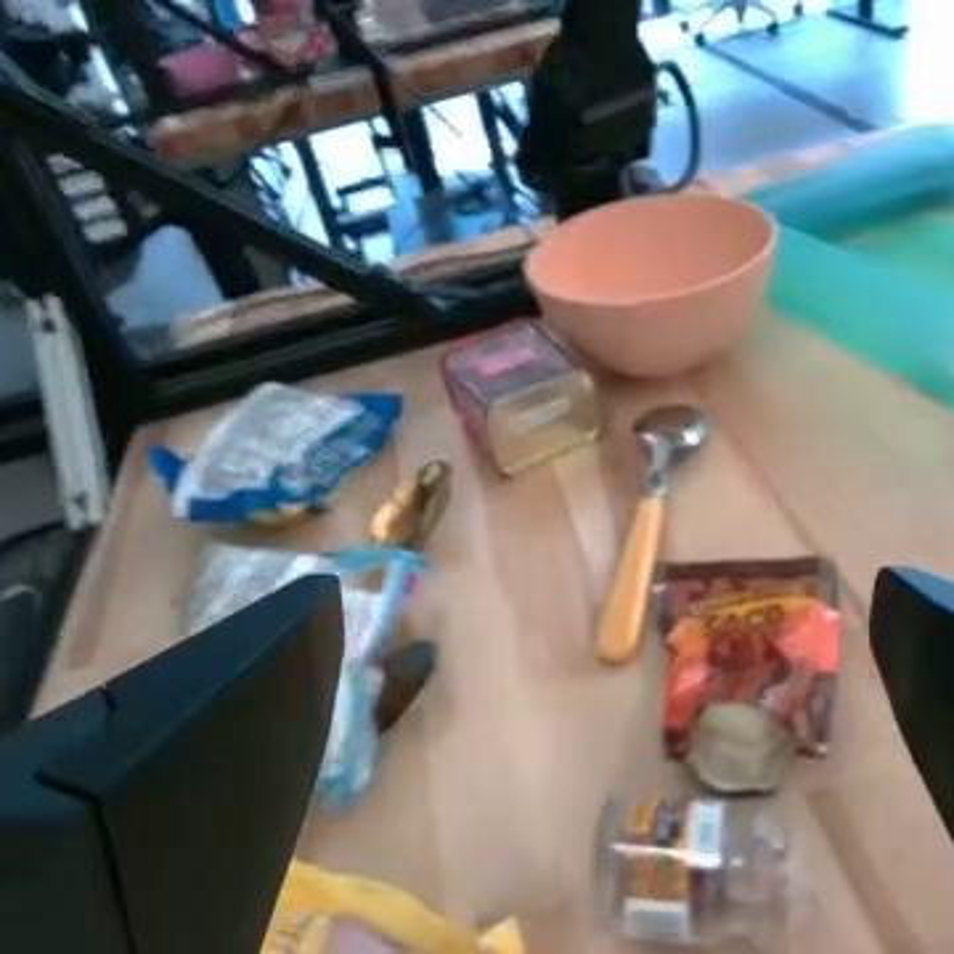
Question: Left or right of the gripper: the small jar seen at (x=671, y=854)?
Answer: right

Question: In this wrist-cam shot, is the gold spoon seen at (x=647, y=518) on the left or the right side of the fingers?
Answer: right

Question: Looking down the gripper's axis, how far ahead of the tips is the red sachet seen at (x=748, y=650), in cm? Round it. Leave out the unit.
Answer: 19

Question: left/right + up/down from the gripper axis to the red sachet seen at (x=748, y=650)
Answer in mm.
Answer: 65 to the right, 123 down

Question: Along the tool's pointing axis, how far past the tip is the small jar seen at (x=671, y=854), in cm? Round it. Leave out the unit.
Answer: 10

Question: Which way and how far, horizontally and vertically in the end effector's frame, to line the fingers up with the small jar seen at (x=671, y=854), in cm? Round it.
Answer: 3 to the right, 14 down

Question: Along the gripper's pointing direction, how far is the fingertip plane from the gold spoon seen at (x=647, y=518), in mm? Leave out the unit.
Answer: 289

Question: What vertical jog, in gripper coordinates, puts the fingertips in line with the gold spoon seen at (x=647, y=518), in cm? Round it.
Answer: 11 down

